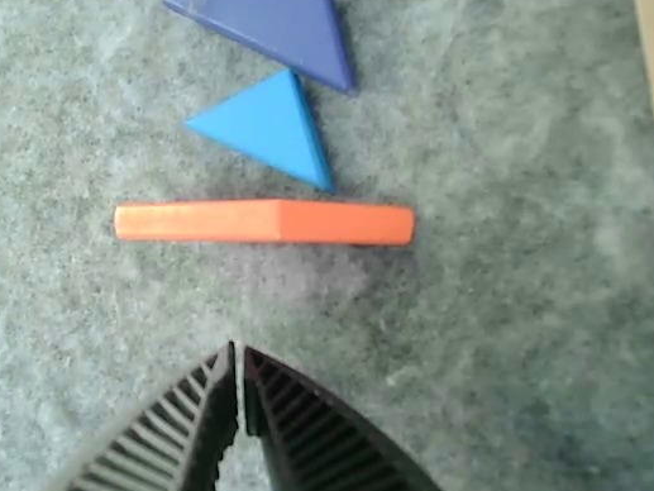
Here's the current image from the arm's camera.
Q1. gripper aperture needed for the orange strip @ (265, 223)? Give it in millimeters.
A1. 10

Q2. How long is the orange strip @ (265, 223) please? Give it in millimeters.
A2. 84

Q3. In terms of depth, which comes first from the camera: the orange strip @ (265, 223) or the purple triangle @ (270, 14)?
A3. orange strip

